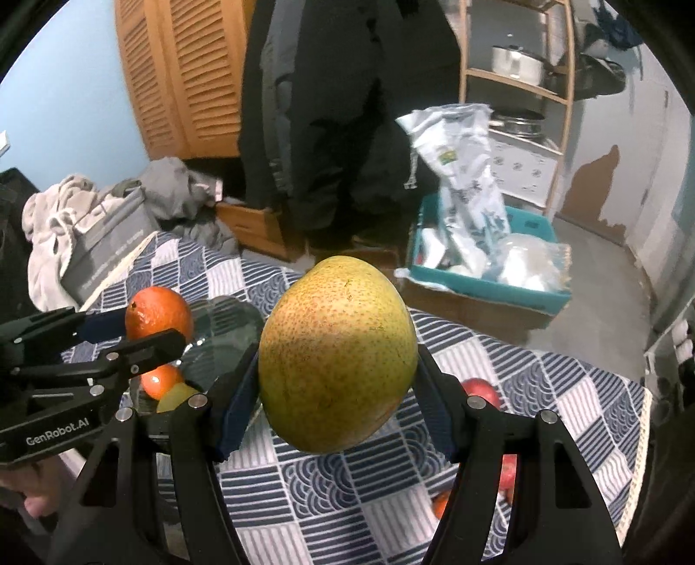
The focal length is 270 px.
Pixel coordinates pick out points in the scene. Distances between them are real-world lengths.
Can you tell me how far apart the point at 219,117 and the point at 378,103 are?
513 millimetres

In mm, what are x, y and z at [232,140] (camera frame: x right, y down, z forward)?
(-320, -436, 703)

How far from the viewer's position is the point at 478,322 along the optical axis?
0.510 metres

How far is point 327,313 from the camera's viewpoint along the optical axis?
9.3 centimetres

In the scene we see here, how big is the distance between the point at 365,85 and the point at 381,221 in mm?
402

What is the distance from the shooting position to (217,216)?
0.999 meters

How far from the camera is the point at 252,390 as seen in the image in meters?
0.093

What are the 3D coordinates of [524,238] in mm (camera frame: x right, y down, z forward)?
(366, -83, 424)

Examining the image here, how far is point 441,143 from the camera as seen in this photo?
0.407 metres

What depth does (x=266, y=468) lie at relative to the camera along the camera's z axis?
23.4 centimetres

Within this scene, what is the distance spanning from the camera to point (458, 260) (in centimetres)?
51.1

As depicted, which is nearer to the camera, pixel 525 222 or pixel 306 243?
pixel 525 222

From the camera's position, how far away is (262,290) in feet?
1.433

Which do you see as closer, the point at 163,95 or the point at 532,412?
the point at 532,412

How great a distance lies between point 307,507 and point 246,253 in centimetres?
99.5

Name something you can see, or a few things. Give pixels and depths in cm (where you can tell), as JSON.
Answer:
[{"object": "large yellow-green pear", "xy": [338, 352], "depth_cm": 8.7}, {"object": "small orange", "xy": [441, 504]}]

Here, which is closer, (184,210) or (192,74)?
(192,74)

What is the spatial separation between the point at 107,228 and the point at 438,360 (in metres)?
0.762
